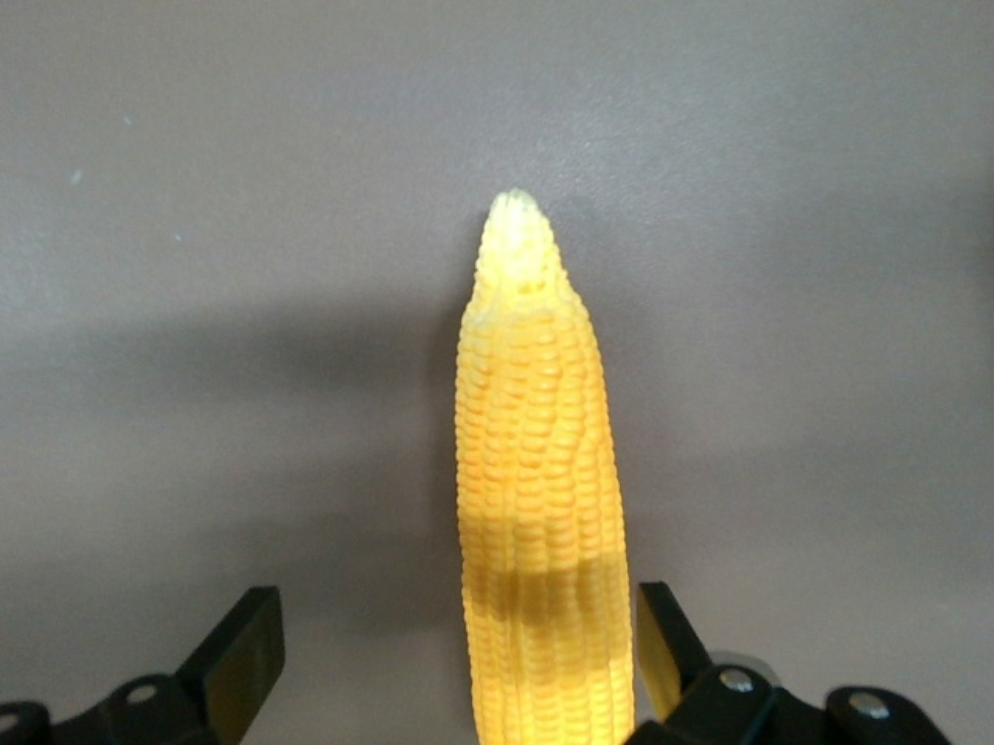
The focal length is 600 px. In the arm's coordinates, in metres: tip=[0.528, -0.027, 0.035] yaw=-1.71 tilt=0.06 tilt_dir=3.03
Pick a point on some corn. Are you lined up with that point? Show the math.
Corn: at (547, 609)
Going straight down, the gripper lands at: (462, 576)
Gap right in the image ≈ 0.024 m
Gap up in the image ≈ -0.004 m
Image right, in the arm's axes = (cos(yaw), sin(yaw)) = (cos(-1.71), sin(-1.71)) = (-0.139, -0.990)
Image up, in the arm's axes = (-sin(yaw), cos(yaw)) = (0.990, -0.139)
Move = gap right · image right + gap up · image up = 0.024 · (-0.139, -0.990) + (-0.004) · (0.990, -0.139) = (-0.007, -0.023) m
Target = tip + move = (0.528, -0.027) + (-0.007, -0.023) = (0.521, -0.050) m
Distance to move = √((-0.007)² + (-0.023)²) = 0.024 m
Lined up (within 0.02 m)? 0.024 ≥ 0.02, so no
